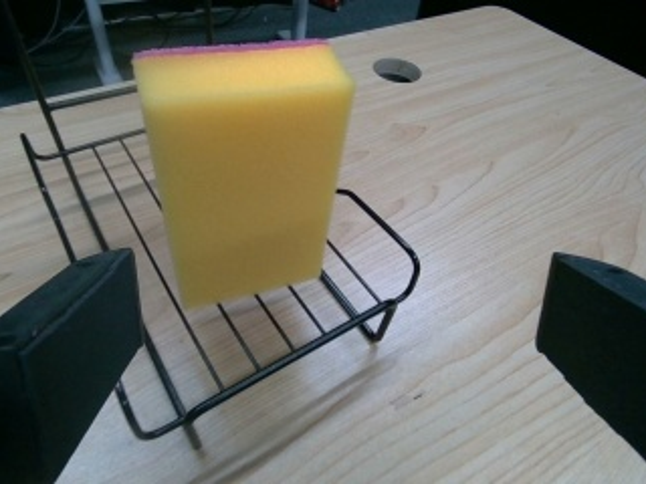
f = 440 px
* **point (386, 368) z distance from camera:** 237 millimeters
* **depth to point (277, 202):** 175 millimeters
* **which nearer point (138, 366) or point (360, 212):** point (138, 366)
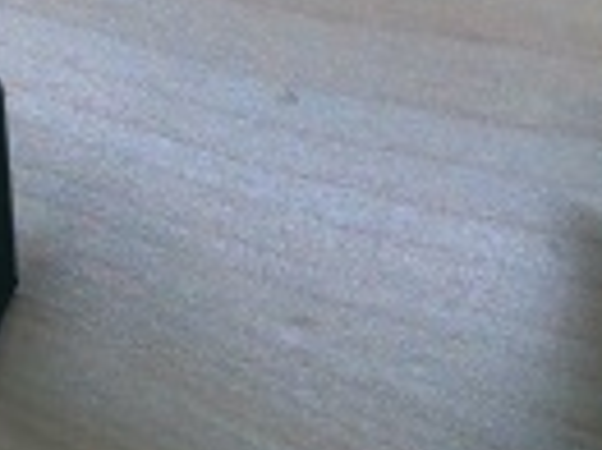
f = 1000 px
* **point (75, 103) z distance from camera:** 113 millimeters
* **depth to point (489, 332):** 106 millimeters
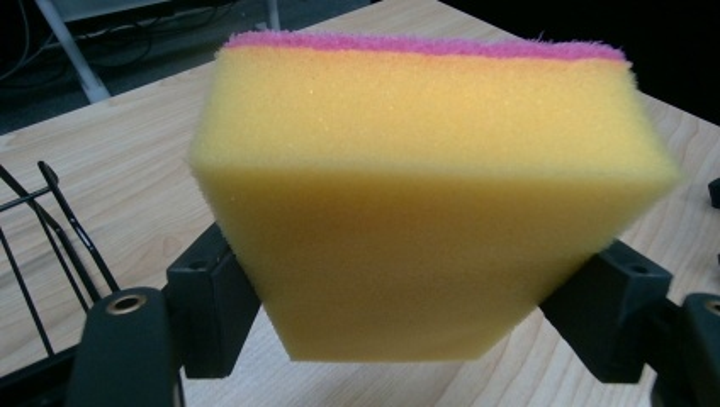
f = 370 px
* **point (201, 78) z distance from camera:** 341 millimeters
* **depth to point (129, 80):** 1420 millimeters
